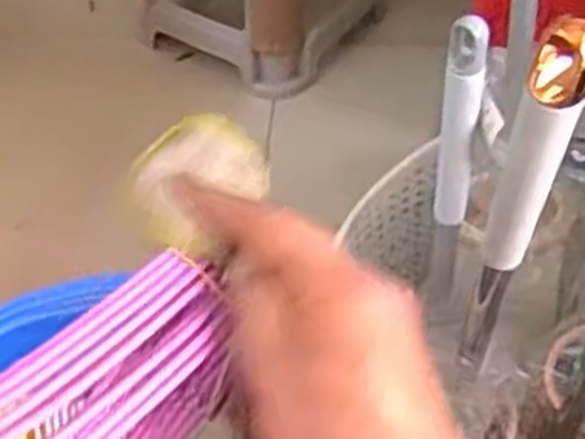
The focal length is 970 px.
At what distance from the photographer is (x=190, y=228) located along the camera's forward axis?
36.2 centimetres

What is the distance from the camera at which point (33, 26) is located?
192.1cm

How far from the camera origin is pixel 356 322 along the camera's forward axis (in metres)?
0.316

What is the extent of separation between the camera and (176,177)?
38.1 cm

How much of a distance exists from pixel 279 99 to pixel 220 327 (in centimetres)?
107.7

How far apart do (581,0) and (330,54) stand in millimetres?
634

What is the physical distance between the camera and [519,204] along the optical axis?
476 millimetres

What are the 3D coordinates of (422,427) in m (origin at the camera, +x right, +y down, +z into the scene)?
(0.040, 0.065, 0.309)

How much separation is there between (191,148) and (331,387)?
5.75 inches

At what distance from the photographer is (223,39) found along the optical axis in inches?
55.24

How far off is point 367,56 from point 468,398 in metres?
0.873

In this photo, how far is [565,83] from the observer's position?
409 millimetres

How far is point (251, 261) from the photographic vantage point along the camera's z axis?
355 millimetres

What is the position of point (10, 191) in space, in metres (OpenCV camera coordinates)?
(-0.396, -0.039, 1.323)

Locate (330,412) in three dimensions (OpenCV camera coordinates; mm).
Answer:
(12, 61, 310)

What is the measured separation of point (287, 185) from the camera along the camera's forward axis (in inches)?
49.51
